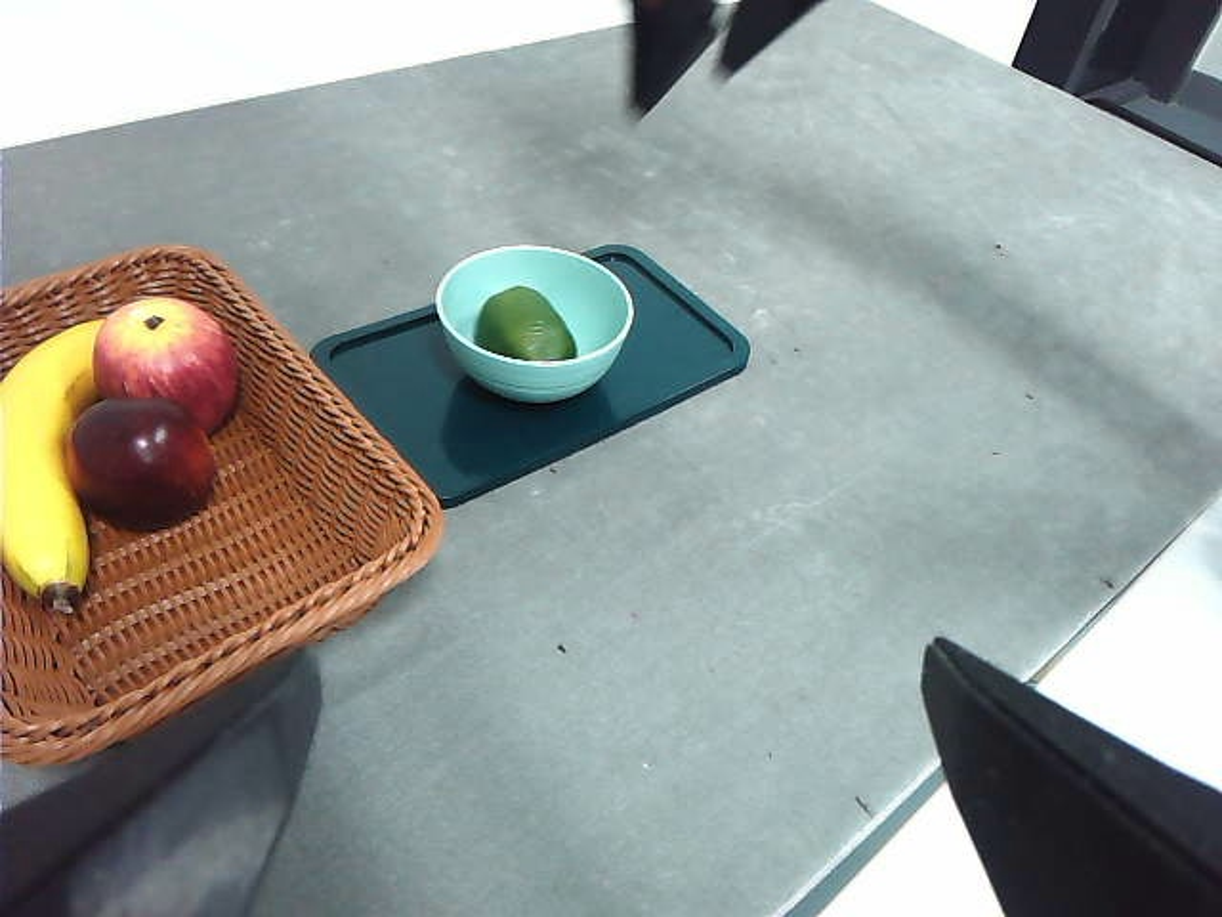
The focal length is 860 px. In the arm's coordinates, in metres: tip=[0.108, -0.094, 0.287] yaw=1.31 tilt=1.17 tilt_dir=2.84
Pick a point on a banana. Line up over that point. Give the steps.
Banana: pixel (35, 480)
Going straight down, the gripper lands: below the picture
Offset right in the picture ≈ -0.261 m
Offset up in the picture ≈ 0.221 m
Picture right, in the arm's axes = (cos(yaw), sin(yaw)) = (cos(1.31), sin(1.31)) = (0.258, 0.966)
Picture up, in the arm's axes = (-sin(yaw), cos(yaw)) = (-0.966, 0.258)
Move = offset right * picture right + offset up * picture up = -0.261 * (0.258, 0.966) + 0.221 * (-0.966, 0.258) = (-0.281, -0.195) m
Target = tip + move = (0.108, -0.094) + (-0.281, -0.195) = (-0.173, -0.289) m
Length of the move = sqrt((-0.281)^2 + (-0.195)^2) = 0.342 m
Lined up to begin with (within 0.02 m)? 0.342 >= 0.02, so no
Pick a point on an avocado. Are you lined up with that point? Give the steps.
Avocado: pixel (524, 323)
Going straight down, the gripper lands: below the picture
Offset right in the picture ≈ -0.045 m
Offset up in the picture ≈ 0.371 m
Picture right, in the arm's axes = (cos(yaw), sin(yaw)) = (cos(1.31), sin(1.31)) = (0.258, 0.966)
Picture up, in the arm's axes = (-sin(yaw), cos(yaw)) = (-0.966, 0.258)
Move = offset right * picture right + offset up * picture up = -0.045 * (0.258, 0.966) + 0.371 * (-0.966, 0.258) = (-0.370, 0.052) m
Target = tip + move = (0.108, -0.094) + (-0.370, 0.052) = (-0.262, -0.042) m
Length of the move = sqrt((-0.370)^2 + 0.052^2) = 0.374 m
Lined up (within 0.02 m)? 0.374 >= 0.02, so no
